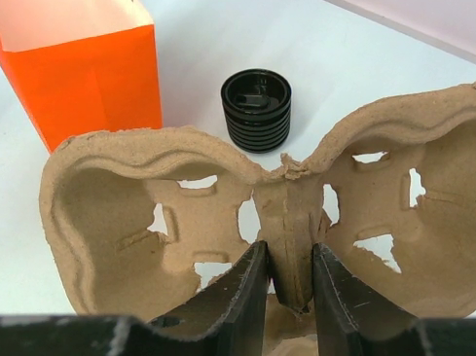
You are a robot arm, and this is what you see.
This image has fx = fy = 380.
- cardboard cup tray pixel: (445, 195)
